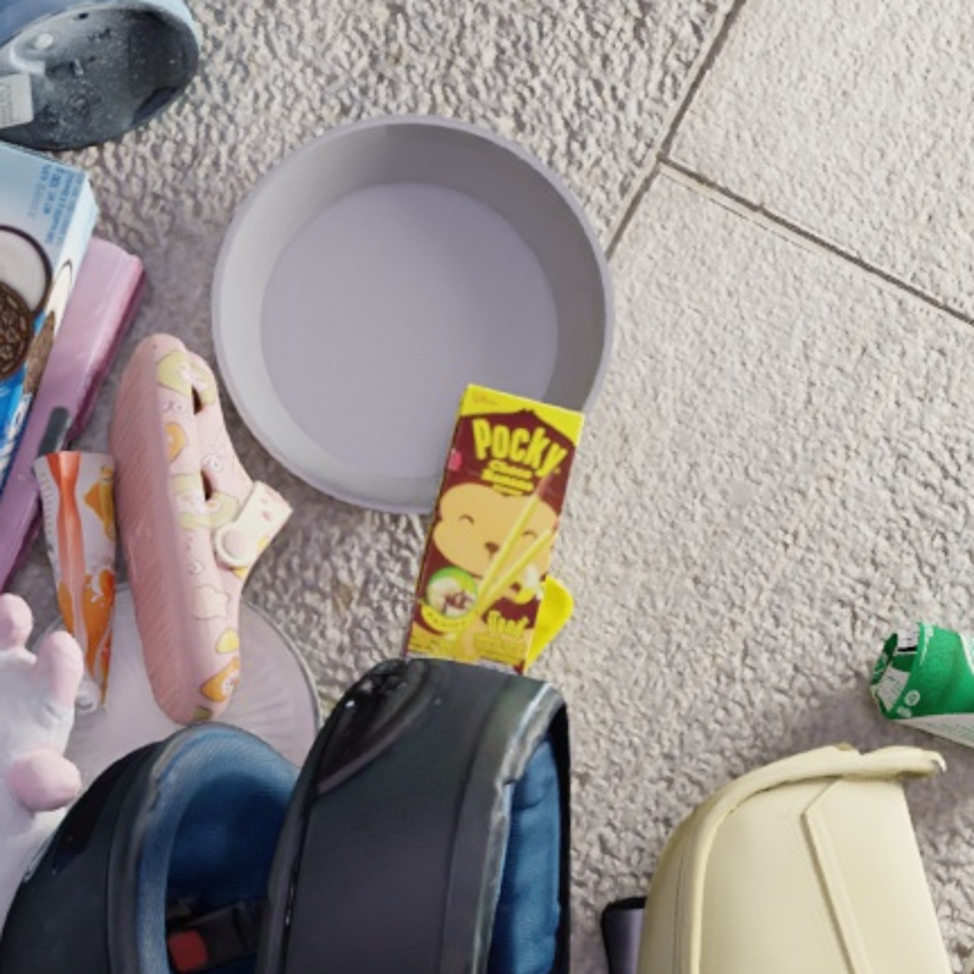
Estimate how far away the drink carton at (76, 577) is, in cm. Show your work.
Edge pixels: (74, 450), (87, 710)
Physical size across the view ≈ 12.5 cm
Size in the image = √((87 − 74)² + (710 − 450)²) = 260 px
Focal length ≈ 2070 px
Distance from the camera = focal length × physical size / size in the image = 2070 × 12.5 / 260 = 99.5 cm
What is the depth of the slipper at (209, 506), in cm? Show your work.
Edge pixels: (150, 335), (227, 705)
Physical size across the view ≈ 18.3 cm
Size in the image = √((227 − 150)² + (705 − 335)²) = 378 px
Distance from the camera = focal length × physical size / size in the image = 2070 × 18.3 / 378 = 100.2 cm
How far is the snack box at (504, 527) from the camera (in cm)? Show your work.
Edge pixels: (532, 399), (480, 662)
Physical size across the view ≈ 13.0 cm
Size in the image = √((532 − 480)² + (662 − 399)²) = 268 px
Distance from the camera = focal length × physical size / size in the image = 2070 × 13.0 / 268 = 100.4 cm
